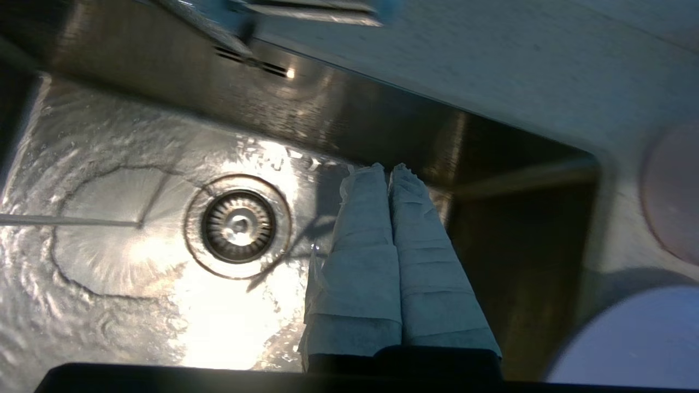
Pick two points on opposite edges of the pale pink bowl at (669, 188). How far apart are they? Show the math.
Actual size ~ 9.0 cm
Edges: (669, 129), (669, 252)
Size in the image = 252 - 129 = 123 px
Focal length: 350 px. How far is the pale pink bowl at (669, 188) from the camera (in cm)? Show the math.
Distance = focal length * actual size / size in the image = 350 * 9.0 / 123 = 25.6 cm
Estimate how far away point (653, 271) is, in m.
0.247
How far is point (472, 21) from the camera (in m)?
0.235
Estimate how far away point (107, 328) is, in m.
0.379
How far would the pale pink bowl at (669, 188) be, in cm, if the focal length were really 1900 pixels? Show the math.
Distance = focal length * actual size / size in the image = 1900 * 9.0 / 123 = 139.0 cm
